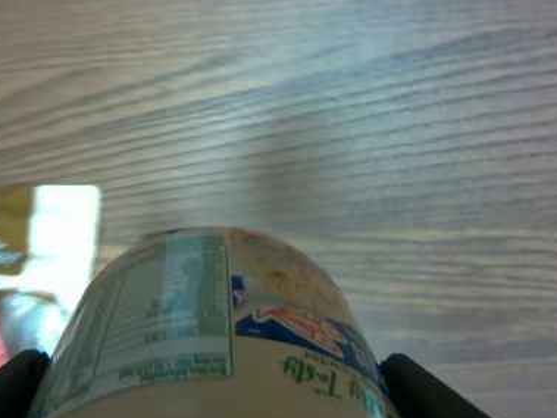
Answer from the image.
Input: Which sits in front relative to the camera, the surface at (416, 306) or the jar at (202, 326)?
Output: the jar at (202, 326)
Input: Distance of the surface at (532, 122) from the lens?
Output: 30.4 cm
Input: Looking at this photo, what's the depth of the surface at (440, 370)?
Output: 32.8 cm
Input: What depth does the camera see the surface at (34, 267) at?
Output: 30.4 cm
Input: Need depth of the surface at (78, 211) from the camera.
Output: 31.8 cm
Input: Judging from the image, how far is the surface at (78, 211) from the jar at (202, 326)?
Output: 27.6 cm
